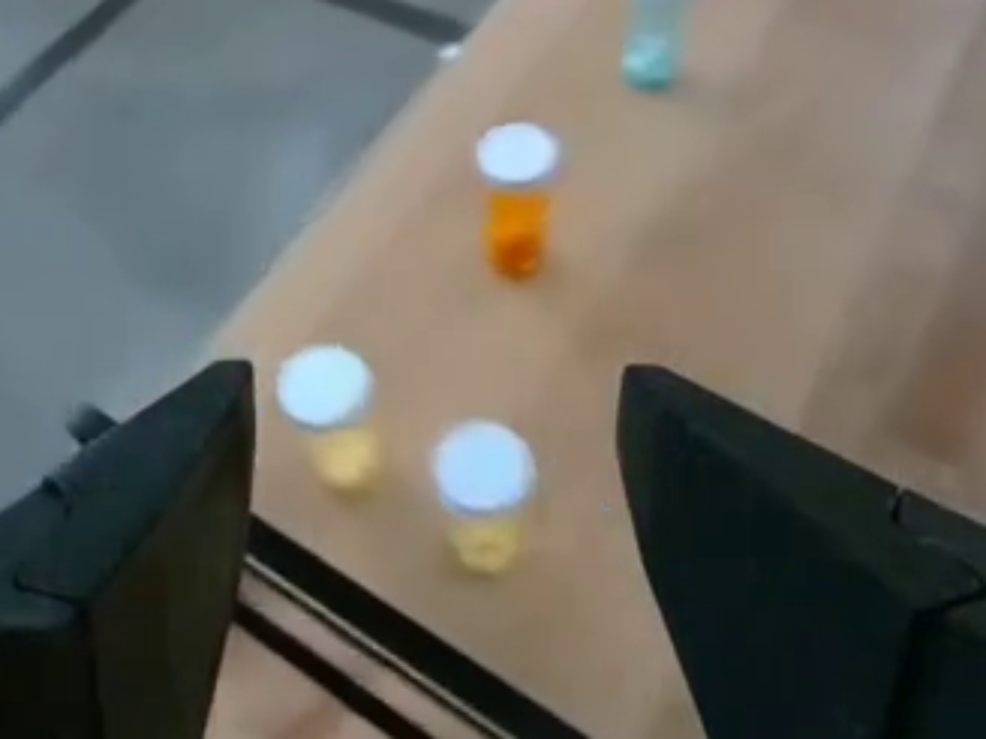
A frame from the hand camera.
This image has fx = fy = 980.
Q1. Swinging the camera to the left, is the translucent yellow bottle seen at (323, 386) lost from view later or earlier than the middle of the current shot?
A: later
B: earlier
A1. A

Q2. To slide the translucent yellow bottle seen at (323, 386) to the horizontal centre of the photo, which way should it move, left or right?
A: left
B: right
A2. B

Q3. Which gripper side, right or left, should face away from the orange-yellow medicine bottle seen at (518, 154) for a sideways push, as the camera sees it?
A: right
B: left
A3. B

